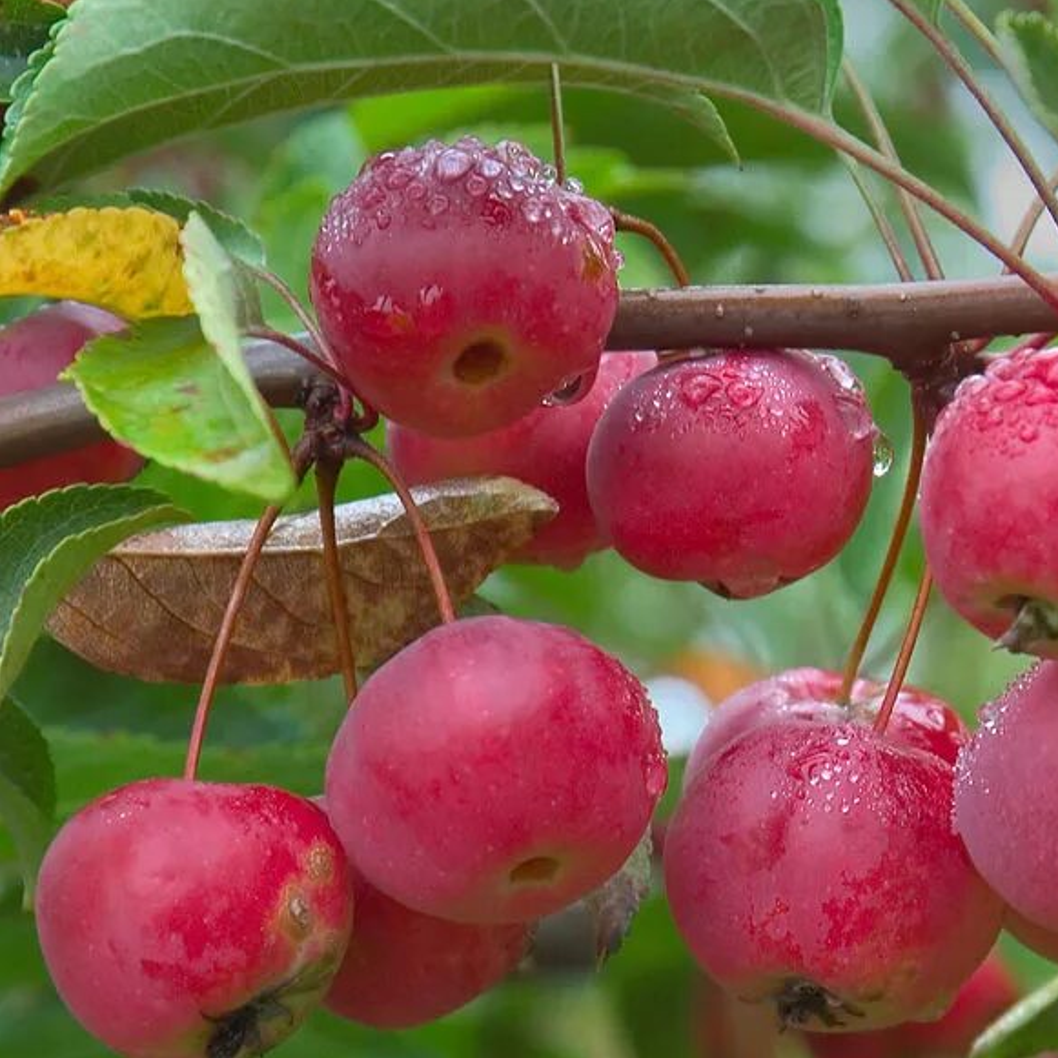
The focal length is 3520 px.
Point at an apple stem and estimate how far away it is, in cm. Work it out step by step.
Position in the image: (896, 538)
Endpoints: (847, 701), (931, 390)
Size in the image = sqrt((931 - 847)^2 + (701 - 390)^2) = 322 px
Actual size ≈ 3.1 cm
Depth = focal length * actual size / size in the image = 3520 * 3.1 / 322 = 33.9 cm
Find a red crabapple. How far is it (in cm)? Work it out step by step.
Position in the image: (496, 769)
Endpoints: (335, 820), (654, 723)
Size in the image = sqrt((654 - 335)^2 + (820 - 723)^2) = 333 px
Actual size ≈ 2.9 cm
Depth = focal length * actual size / size in the image = 3520 * 2.9 / 333 = 30.7 cm
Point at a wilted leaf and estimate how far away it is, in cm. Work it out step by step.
Position in the image: (288, 587)
Endpoints: (53, 636), (554, 510)
Size in the image = sqrt((554 - 53)^2 + (636 - 510)^2) = 517 px
Actual size ≈ 5.0 cm
Depth = focal length * actual size / size in the image = 3520 * 5.0 / 517 = 34.0 cm
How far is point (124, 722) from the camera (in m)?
0.420
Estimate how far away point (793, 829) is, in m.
0.321
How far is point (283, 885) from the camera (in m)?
0.313
